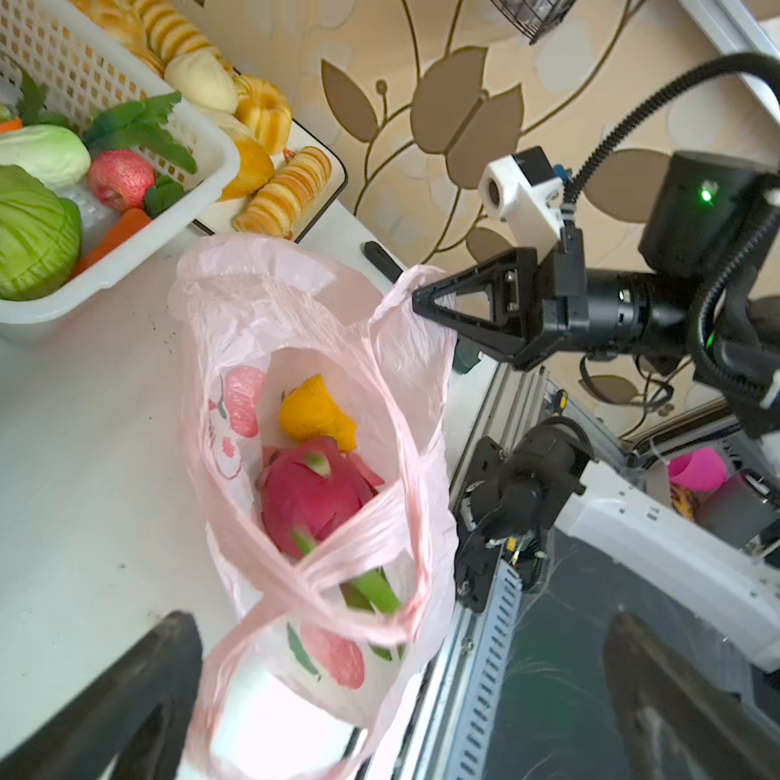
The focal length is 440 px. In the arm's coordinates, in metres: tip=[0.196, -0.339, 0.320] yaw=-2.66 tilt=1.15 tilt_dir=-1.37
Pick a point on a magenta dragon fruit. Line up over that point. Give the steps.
Magenta dragon fruit: at (315, 493)
Going straight down, the gripper lands at: (174, 691)
Offset right in the image ≈ 0.054 m
Offset up in the image ≈ 0.115 m
Image right, in the arm's axes = (cos(yaw), sin(yaw)) = (cos(-2.66), sin(-2.66)) = (-0.886, -0.463)
Image up, in the arm's axes = (-sin(yaw), cos(yaw)) = (0.463, -0.886)
Move = offset right · image right + offset up · image up = 0.054 · (-0.886, -0.463) + 0.115 · (0.463, -0.886) = (0.005, -0.127) m
Target = tip + move = (0.196, -0.339) + (0.005, -0.127) = (0.201, -0.466) m
Distance to move = √(0.005² + (-0.127)²) = 0.127 m
Lined up to begin with (within 0.02 m)? 0.127 ≥ 0.02, so no
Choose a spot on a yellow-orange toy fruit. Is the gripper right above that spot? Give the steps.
Yellow-orange toy fruit: at (315, 411)
Going straight down, the gripper lands at: (174, 691)
Offset right in the image ≈ 0.055 m
Offset up in the image ≈ 0.194 m
Image right, in the arm's axes = (cos(yaw), sin(yaw)) = (cos(-2.66), sin(-2.66)) = (-0.886, -0.463)
Image up, in the arm's axes = (-sin(yaw), cos(yaw)) = (0.463, -0.886)
Move = offset right · image right + offset up · image up = 0.055 · (-0.886, -0.463) + 0.194 · (0.463, -0.886) = (0.041, -0.197) m
Target = tip + move = (0.196, -0.339) + (0.041, -0.197) = (0.237, -0.536) m
Distance to move = √(0.041² + (-0.197)²) = 0.201 m
Lined up (within 0.02 m)? 0.201 ≥ 0.02, so no
